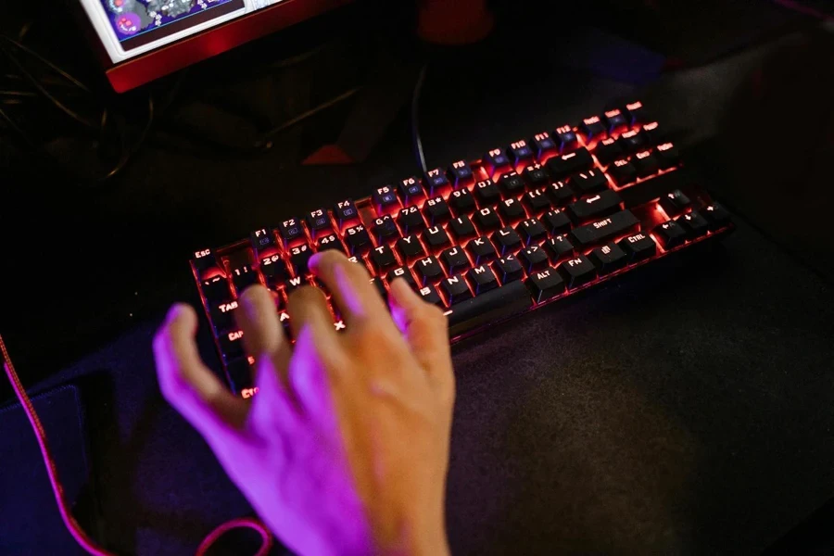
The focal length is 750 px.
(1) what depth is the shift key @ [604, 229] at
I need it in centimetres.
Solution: 52.0 centimetres.
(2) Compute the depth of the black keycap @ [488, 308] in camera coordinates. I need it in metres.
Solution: 0.480 metres.
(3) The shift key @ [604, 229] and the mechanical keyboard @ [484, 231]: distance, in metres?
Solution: 0.084 metres.
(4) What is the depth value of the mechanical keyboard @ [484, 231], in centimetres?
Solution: 51.7 centimetres.
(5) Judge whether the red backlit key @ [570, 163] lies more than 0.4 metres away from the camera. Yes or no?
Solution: Yes.
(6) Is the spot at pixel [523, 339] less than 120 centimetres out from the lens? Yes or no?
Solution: Yes.
